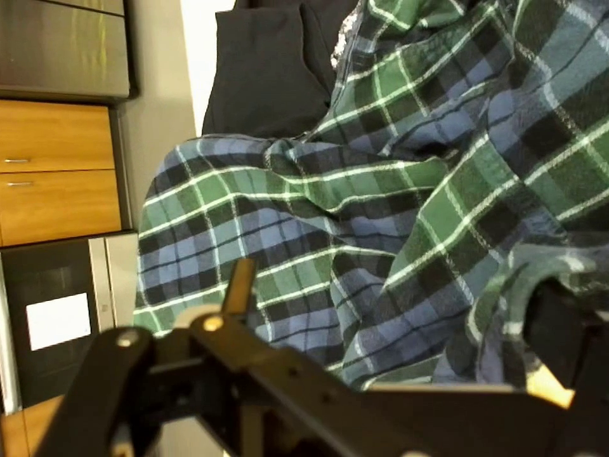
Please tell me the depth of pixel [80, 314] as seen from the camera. 2.447 m.
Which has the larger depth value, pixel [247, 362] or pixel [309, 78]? Pixel [309, 78].
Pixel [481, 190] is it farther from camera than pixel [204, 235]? No.
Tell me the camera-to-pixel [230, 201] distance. 0.411 m.
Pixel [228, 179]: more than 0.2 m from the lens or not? Yes.
